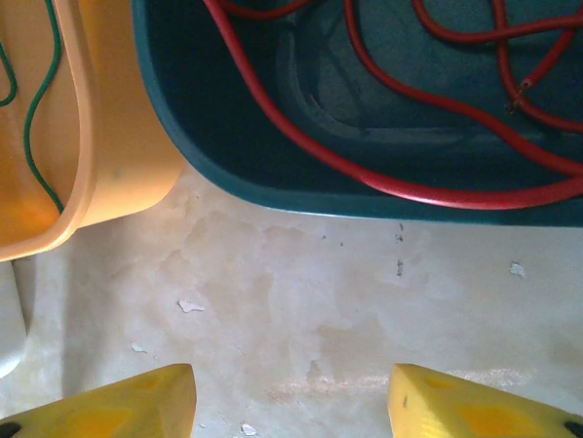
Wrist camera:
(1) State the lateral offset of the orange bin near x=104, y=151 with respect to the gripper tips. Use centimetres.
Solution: left by 6.1 cm
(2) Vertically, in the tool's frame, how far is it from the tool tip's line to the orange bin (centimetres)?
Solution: up by 4.4 cm
